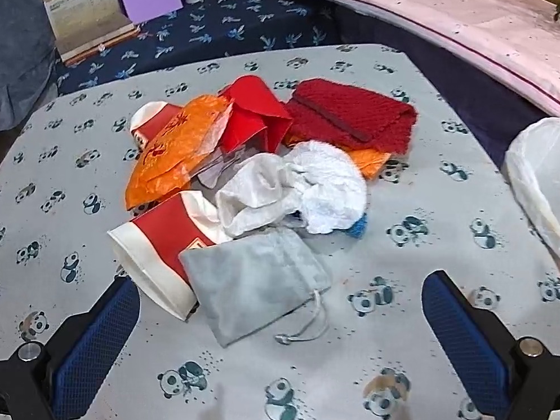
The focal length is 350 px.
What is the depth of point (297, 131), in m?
0.34
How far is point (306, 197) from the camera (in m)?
0.27
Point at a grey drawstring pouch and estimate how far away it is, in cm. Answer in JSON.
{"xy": [257, 288], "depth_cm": 24.6}
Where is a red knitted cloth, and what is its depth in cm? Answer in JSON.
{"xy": [353, 116], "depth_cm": 34.7}
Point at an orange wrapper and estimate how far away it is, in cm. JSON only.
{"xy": [170, 155], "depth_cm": 29.1}
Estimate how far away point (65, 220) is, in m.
0.33
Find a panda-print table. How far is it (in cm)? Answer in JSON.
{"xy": [221, 401], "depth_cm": 19.8}
